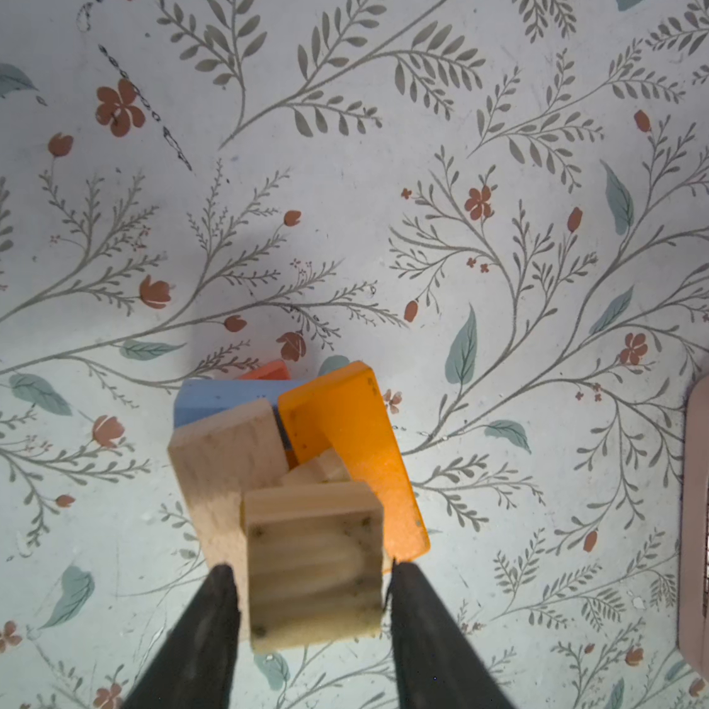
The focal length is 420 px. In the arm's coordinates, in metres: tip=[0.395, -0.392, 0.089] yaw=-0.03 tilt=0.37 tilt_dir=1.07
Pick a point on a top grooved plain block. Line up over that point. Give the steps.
Top grooved plain block: at (313, 562)
Where the gripper would land: (316, 591)
Offset right in the picture: about -0.001 m
Offset up in the picture: about 0.009 m
Picture right, in the arm's axes = (cos(yaw), sin(yaw)) = (cos(-0.03), sin(-0.03)) = (1.000, -0.030)
Picture up, in the arm's axes = (-sin(yaw), cos(yaw)) = (0.030, 1.000)
Move = offset right * picture right + offset up * picture up = -0.001 * (1.000, -0.030) + 0.009 * (0.030, 1.000) = (-0.001, 0.009) m
Goal = tip + move = (0.395, -0.392) + (-0.001, 0.009) = (0.394, -0.383) m
Distance to move = sqrt((-0.001)^2 + 0.009^2) = 0.009 m
Already lined up (within 0.02 m)? 0.009 < 0.02, so yes
